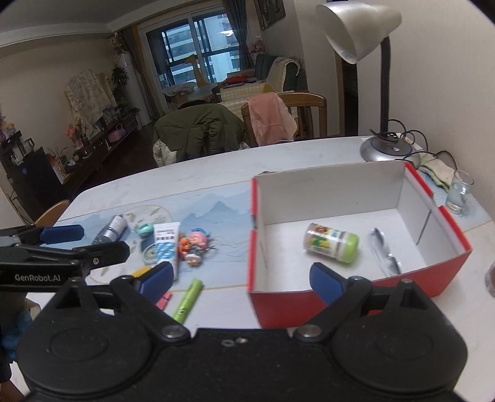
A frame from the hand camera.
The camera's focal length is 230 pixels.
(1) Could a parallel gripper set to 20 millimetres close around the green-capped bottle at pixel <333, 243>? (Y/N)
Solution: N
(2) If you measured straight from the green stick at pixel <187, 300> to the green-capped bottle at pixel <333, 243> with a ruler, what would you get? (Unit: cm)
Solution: 23.3 centimetres
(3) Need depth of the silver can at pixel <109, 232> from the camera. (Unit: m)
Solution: 0.463 metres
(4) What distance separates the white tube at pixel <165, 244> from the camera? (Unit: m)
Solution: 0.396 metres
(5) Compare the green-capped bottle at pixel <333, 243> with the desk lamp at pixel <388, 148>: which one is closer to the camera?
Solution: the green-capped bottle
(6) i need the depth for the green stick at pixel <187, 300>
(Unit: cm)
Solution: 32.3 centimetres
